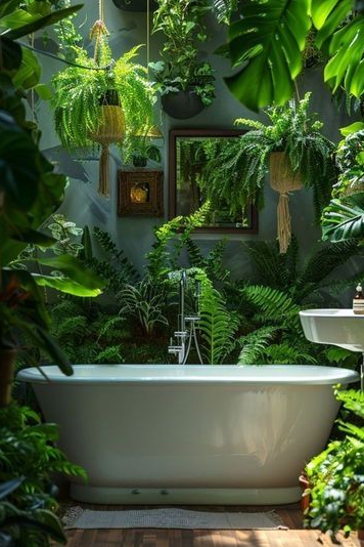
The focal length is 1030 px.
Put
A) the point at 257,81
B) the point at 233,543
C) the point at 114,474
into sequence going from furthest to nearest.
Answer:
the point at 114,474, the point at 233,543, the point at 257,81

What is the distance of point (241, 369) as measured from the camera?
19.1ft

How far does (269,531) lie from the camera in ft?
15.4

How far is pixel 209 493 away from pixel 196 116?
2543 millimetres

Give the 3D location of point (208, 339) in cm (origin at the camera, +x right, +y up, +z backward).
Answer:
(15, -39, -607)

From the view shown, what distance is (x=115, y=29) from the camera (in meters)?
6.72

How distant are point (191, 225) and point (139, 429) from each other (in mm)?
1553

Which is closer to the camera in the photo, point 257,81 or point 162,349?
point 257,81

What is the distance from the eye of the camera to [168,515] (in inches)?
196

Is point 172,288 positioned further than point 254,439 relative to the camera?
Yes

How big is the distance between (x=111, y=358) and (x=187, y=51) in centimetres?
195

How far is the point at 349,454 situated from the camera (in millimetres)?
3885

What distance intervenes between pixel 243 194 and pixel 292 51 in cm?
307

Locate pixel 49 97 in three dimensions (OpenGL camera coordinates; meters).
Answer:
(-0.43, 0.57, -3.37)

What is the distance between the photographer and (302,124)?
5.84 m

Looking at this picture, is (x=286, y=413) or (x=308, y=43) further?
(x=308, y=43)

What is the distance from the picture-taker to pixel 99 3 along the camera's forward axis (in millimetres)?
6284

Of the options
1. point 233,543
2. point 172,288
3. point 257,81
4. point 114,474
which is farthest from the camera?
point 172,288

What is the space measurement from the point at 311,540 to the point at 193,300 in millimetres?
2020

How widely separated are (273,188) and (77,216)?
135cm

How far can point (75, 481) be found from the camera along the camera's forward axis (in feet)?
17.7

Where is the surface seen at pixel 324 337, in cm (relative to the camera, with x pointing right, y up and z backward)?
(68, -30, -492)

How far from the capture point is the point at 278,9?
9.48 feet
